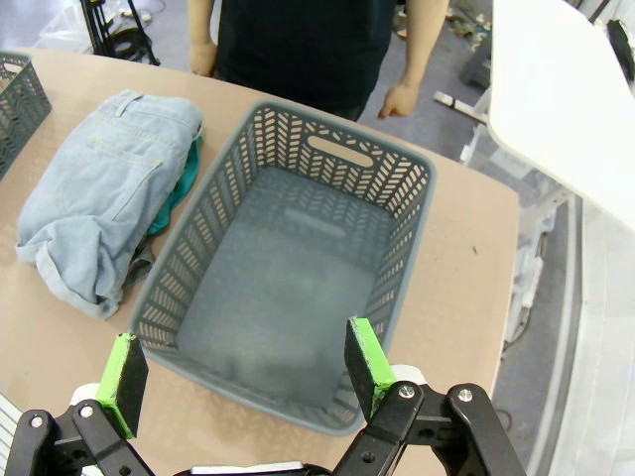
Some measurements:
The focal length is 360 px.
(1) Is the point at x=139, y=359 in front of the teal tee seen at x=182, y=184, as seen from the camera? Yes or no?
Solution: yes
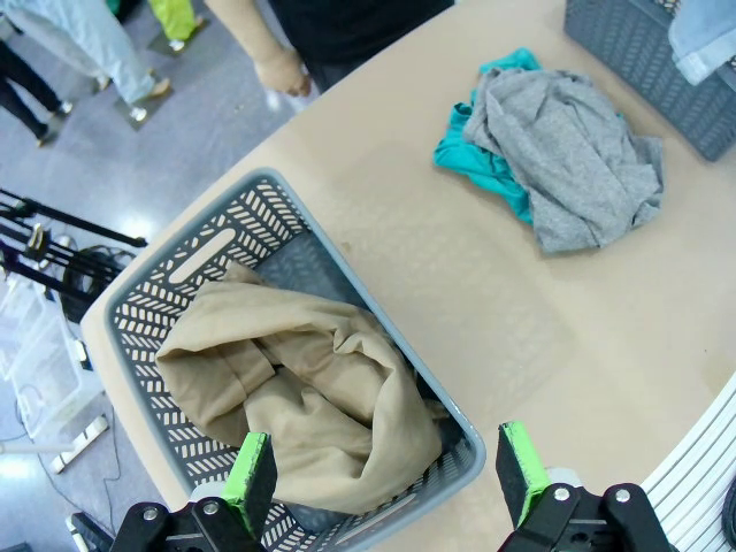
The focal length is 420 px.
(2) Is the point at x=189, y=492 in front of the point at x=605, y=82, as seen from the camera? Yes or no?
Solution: yes
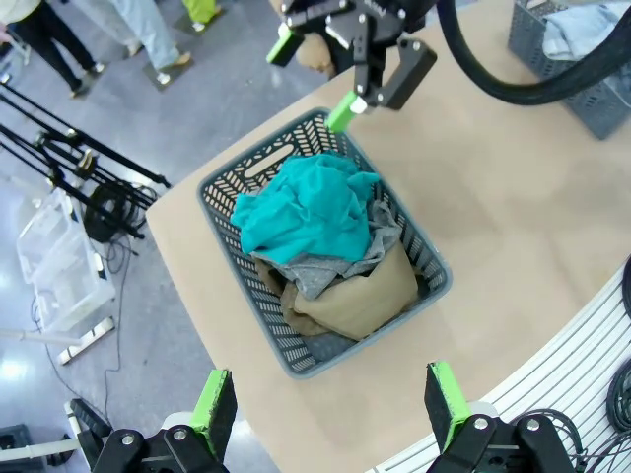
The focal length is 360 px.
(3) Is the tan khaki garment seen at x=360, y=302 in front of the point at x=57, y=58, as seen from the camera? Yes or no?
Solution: yes
